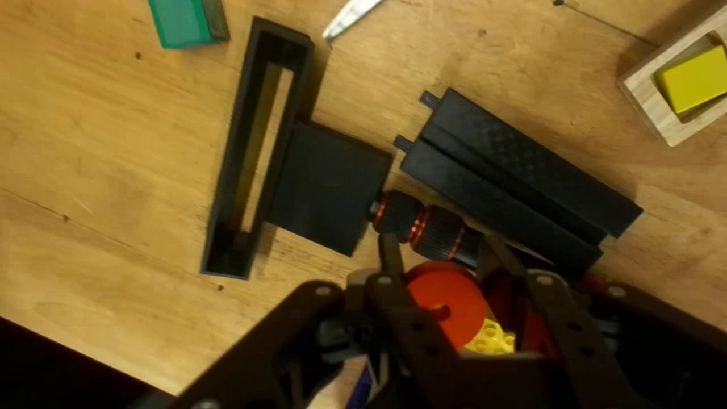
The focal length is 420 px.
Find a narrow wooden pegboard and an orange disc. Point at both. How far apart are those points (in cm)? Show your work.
Narrow wooden pegboard: at (675, 126), depth ≈ 25.5 cm
Orange disc: at (443, 286), depth ≈ 16.1 cm
Gap in the image plane ≈ 17.8 cm
Depth gap = 25.5 − 16.1 = 9.4 cm
Straight-line distance = √(gap in the image plane² + depth gap²) = √(17.8² + 9.4²) = 20.1 cm
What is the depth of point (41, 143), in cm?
35.5
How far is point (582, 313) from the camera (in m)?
0.102
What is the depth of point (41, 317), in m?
0.431
